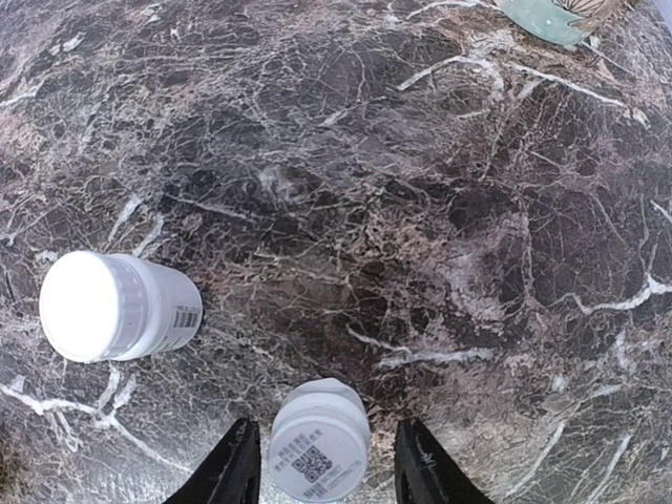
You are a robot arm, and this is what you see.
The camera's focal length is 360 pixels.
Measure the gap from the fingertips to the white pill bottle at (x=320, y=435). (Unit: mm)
~16 mm.
